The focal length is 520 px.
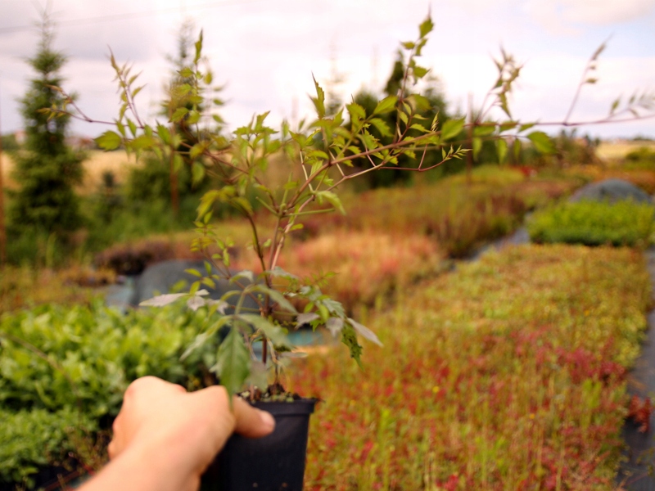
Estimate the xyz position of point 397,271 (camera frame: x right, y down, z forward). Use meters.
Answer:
(0.93, 0.34, 7.00)

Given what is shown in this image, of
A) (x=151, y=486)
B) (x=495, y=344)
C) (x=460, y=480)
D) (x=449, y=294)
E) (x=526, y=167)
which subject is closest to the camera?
(x=151, y=486)

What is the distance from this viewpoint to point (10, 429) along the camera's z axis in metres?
2.89

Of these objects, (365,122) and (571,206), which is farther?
(571,206)

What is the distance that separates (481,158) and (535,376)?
22.1 m

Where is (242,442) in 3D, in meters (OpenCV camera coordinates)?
(-0.18, 0.42, 1.12)

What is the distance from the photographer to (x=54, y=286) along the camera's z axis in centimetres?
711

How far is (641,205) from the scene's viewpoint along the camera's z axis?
1083 centimetres

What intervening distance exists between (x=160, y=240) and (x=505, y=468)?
769 cm

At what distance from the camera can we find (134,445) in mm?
792

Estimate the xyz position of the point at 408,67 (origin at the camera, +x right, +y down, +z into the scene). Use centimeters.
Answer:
(16, -35, 104)

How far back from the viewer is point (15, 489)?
285 cm

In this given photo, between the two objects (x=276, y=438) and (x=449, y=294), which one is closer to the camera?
(x=276, y=438)

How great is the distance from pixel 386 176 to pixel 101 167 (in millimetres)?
10235

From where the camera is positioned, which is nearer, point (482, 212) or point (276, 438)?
point (276, 438)

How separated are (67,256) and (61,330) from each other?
246 inches

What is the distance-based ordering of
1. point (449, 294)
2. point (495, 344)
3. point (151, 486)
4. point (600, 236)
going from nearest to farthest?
point (151, 486) → point (495, 344) → point (449, 294) → point (600, 236)

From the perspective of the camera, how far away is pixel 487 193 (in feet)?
42.8

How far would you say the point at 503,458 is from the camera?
2.66 m

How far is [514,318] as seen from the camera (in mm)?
4883

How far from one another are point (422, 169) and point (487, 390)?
9.51 feet

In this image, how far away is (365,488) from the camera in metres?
2.37

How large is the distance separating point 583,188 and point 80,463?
54.8 ft
